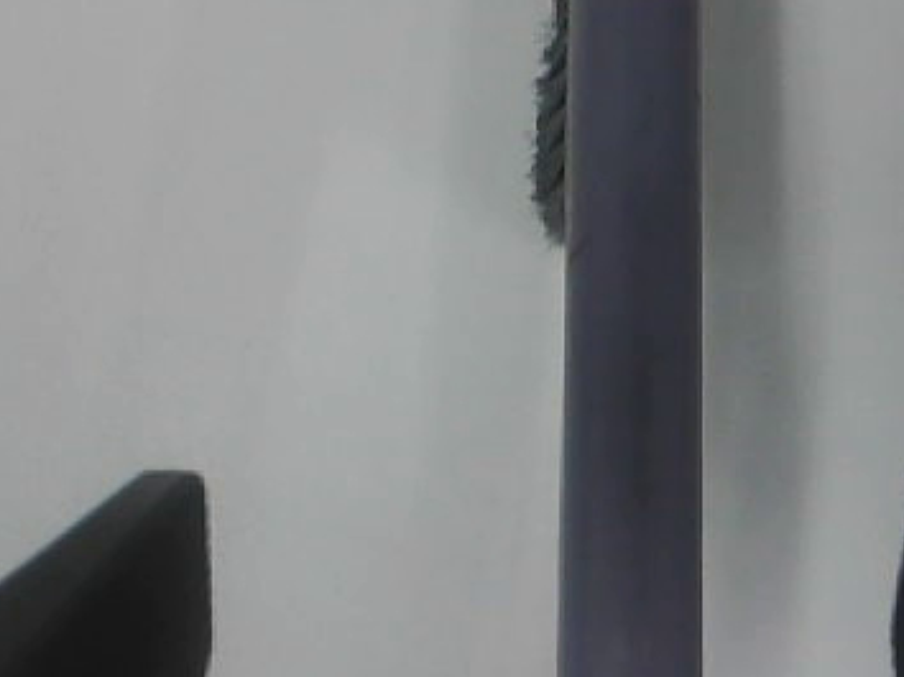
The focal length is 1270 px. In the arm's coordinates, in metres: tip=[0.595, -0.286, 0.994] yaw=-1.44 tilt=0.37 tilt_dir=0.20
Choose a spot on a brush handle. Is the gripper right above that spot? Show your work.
Brush handle: at (629, 430)
Going straight down, the gripper lands at: (554, 387)
Error right in the picture ~ 0.015 m
Error up in the picture ~ -0.007 m
Picture right, in the arm's axes = (cos(yaw), sin(yaw)) = (cos(-1.44), sin(-1.44)) = (0.130, -0.991)
Picture up, in the arm's axes = (-sin(yaw), cos(yaw)) = (0.991, 0.130)
Move = error right * picture right + error up * picture up = 0.015 * (0.130, -0.991) + (-0.007) * (0.991, 0.130) = (-0.005, -0.016) m
Target = tip + move = (0.595, -0.286) + (-0.005, -0.016) = (0.590, -0.302) m
Length of the move = sqrt((-0.005)**2 + (-0.016)**2) = 0.017 m
Lined up (within 0.02 m)? 0.017 < 0.02, so yes
